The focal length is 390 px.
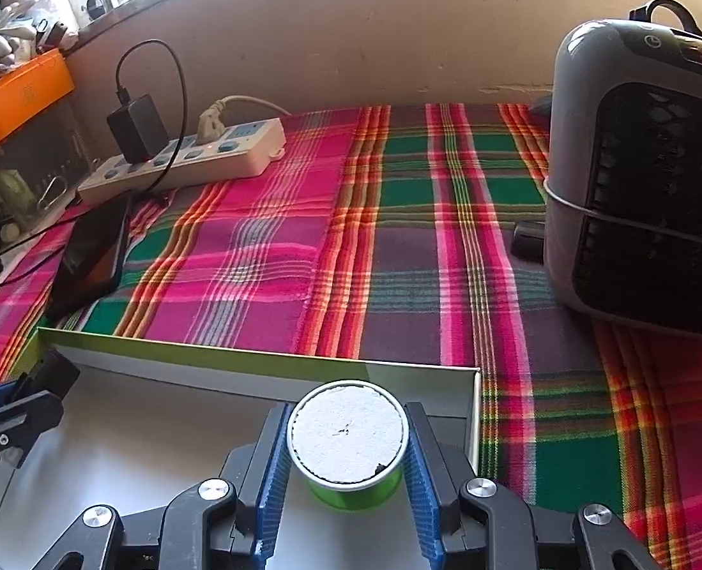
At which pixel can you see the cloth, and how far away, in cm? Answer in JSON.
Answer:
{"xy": [345, 245], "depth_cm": 23.3}

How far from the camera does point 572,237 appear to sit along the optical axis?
0.138 metres

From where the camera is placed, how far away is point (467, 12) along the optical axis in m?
0.330

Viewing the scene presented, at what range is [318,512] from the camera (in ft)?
0.409

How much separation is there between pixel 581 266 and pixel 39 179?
0.617m

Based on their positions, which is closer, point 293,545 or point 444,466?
point 444,466

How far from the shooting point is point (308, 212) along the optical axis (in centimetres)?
26.6

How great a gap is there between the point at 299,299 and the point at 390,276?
0.049 meters

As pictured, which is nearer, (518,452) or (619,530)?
(619,530)

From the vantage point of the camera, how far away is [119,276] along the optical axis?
10.01 inches

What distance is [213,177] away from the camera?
33.3 centimetres

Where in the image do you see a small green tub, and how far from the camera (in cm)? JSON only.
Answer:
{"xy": [349, 449], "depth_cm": 10.0}

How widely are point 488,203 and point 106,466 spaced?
0.878ft

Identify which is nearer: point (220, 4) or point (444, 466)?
point (444, 466)

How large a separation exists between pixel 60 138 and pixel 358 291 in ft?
1.768

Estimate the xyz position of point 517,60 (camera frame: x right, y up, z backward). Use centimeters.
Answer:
(18.3, 25.0, -35.4)

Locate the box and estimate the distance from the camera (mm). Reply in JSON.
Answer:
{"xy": [154, 462], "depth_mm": 148}

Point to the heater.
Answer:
[671, 175]

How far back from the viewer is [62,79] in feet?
1.266

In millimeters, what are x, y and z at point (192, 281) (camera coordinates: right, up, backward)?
(-99, 3, -234)

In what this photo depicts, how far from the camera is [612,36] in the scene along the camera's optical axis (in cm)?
8.8
